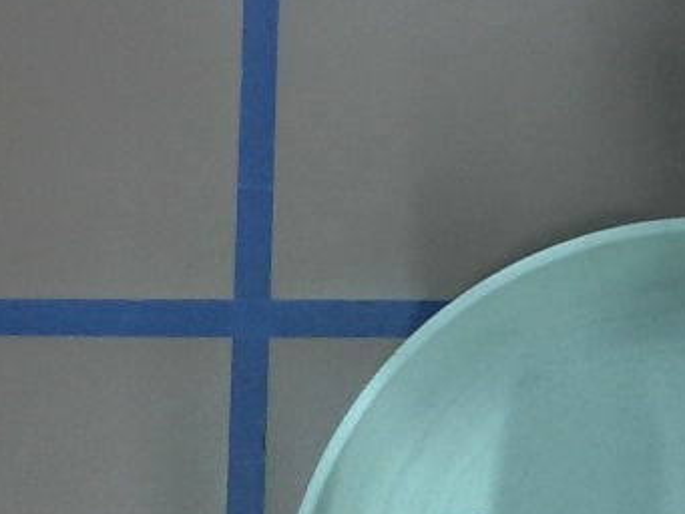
is the spot at column 199, row 384 closer than 60 centimeters to the camera
=> Yep.
Guess how far the spot at column 332, row 354 is from the lens. Roughly is fine.
=> 24 centimeters.
does the spot at column 579, row 157 exceed 10 centimeters in distance from the camera
=> Yep.
Estimate the distance between the camera and the spot at column 426, row 21. Roughly is fine.
=> 25 centimeters.
Estimate depth: the spot at column 541, row 147. Roughly is fine.
=> 24 centimeters.
how far between the spot at column 426, row 21 and the spot at column 95, row 169
Roughly is fine.
=> 10 centimeters.
